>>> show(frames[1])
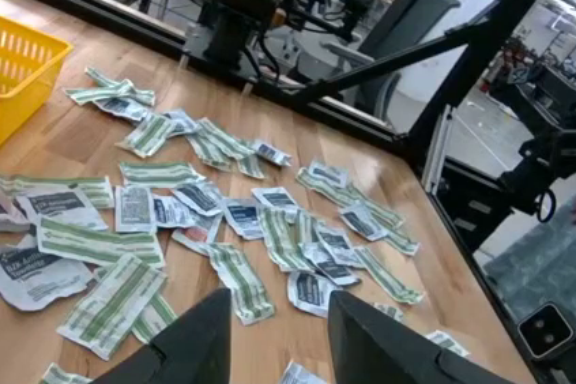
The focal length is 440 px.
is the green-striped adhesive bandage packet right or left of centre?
left
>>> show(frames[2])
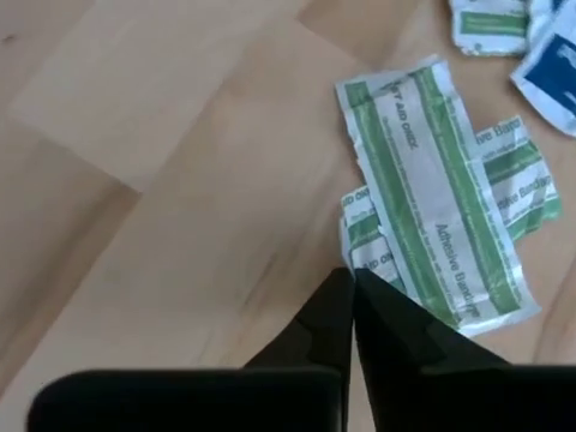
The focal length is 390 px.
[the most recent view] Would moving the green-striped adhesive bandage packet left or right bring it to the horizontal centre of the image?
left
